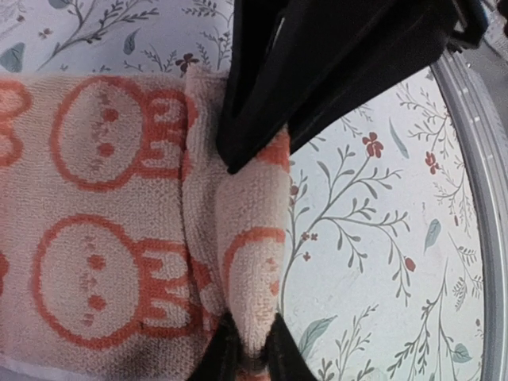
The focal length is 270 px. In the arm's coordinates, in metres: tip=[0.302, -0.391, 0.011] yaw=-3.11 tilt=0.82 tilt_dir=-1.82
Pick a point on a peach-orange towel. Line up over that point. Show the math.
Peach-orange towel: pixel (132, 240)
Going straight down, the gripper lands at: (252, 323)
Offset right in the image ≈ -0.046 m
Offset up in the image ≈ 0.029 m
Image right, in the arm's axes = (cos(yaw), sin(yaw)) = (cos(-3.11), sin(-3.11)) = (-1.000, -0.032)
Image up, in the arm's axes = (-sin(yaw), cos(yaw)) = (0.032, -1.000)
Move = offset right · image right + offset up · image up = -0.046 · (-1.000, -0.032) + 0.029 · (0.032, -1.000) = (0.047, -0.028) m
Target = tip + move = (0.302, -0.391) + (0.047, -0.028) = (0.349, -0.419) m
Distance to move = √(0.047² + (-0.028)²) = 0.055 m
Lined up before moving (within 0.02 m)? 0.055 ≥ 0.02, so no
